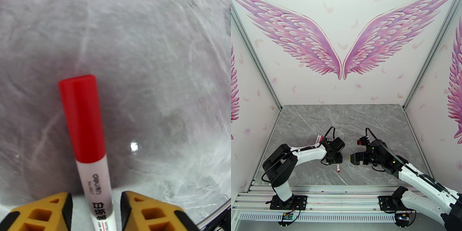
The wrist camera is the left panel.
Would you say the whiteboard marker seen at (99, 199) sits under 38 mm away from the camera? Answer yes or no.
No.
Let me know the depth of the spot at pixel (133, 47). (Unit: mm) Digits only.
78
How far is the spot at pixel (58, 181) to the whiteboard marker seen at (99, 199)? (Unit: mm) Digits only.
27
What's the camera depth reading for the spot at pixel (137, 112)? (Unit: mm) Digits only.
89
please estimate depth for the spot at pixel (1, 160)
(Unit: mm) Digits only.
70
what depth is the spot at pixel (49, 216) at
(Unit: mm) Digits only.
66
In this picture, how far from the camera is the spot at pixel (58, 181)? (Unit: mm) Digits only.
85
